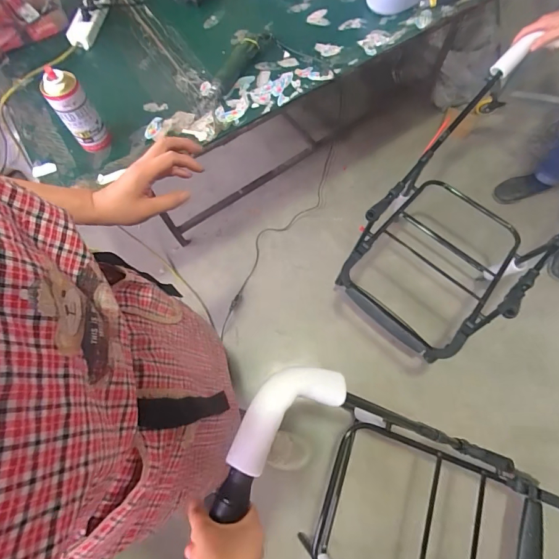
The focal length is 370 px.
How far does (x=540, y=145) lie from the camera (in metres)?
1.481

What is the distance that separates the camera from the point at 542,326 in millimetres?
1292

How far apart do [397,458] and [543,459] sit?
488mm

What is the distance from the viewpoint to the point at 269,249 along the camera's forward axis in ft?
4.568

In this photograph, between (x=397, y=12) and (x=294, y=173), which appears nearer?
(x=397, y=12)

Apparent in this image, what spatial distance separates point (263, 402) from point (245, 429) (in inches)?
1.37

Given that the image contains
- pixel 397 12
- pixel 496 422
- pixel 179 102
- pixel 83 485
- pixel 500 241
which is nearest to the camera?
pixel 83 485

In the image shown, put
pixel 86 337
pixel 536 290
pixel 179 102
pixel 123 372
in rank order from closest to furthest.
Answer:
pixel 86 337 < pixel 123 372 < pixel 179 102 < pixel 536 290

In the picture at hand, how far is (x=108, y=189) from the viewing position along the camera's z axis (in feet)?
1.456

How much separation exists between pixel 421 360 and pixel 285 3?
3.813ft

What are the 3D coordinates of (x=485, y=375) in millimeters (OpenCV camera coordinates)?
(671, 299, 1241)

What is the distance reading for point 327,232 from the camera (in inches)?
54.78

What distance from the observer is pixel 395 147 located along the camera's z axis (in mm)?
1554

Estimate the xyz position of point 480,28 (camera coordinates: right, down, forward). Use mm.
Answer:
(856, -1066, 1418)

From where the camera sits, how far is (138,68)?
2.659 ft

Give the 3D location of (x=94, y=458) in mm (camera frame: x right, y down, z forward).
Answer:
(-122, 116, 266)

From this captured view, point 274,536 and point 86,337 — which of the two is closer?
point 86,337

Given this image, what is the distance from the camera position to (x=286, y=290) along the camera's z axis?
136.2 centimetres

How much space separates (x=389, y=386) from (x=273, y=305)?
0.473 meters

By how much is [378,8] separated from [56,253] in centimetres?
103.3

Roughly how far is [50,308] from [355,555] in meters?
1.214

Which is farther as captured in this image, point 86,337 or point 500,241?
point 500,241

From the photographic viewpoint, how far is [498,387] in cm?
122.0
